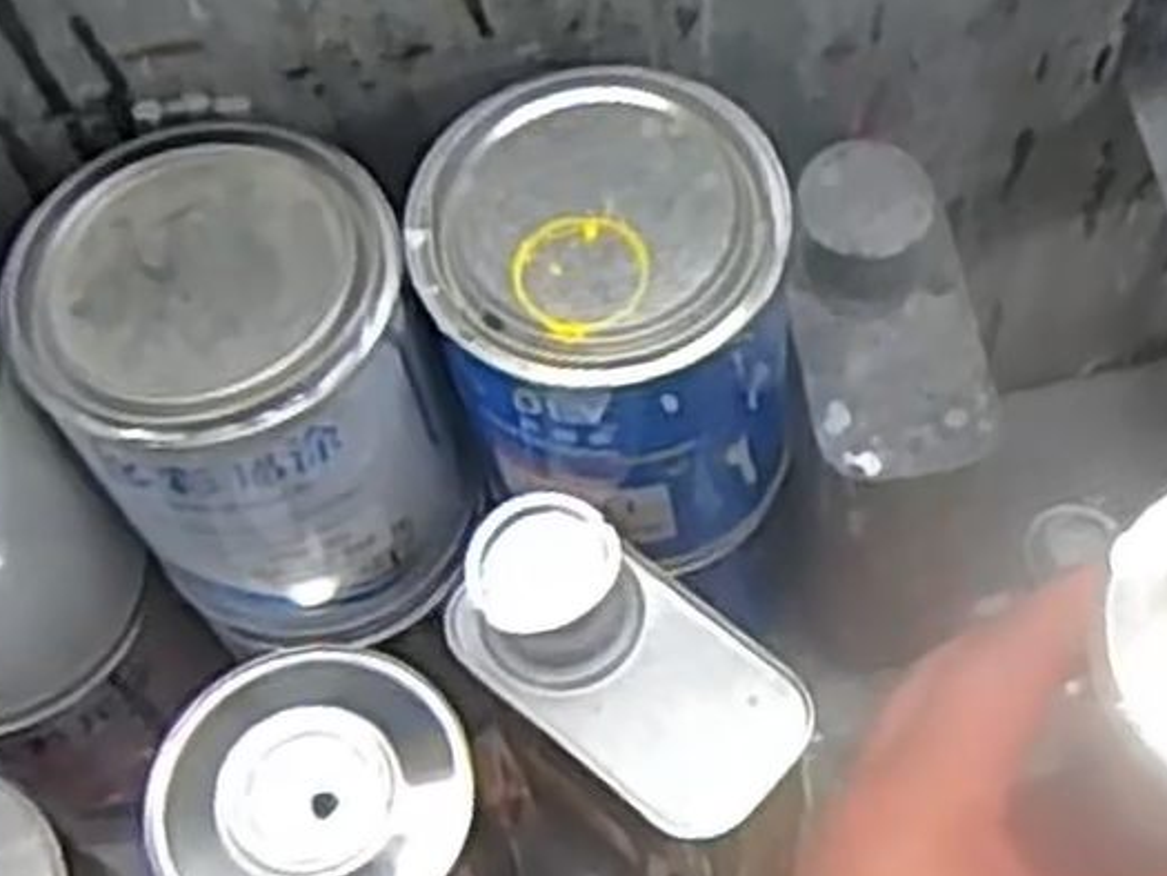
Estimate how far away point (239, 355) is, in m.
0.488
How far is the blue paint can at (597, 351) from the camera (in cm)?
55.5
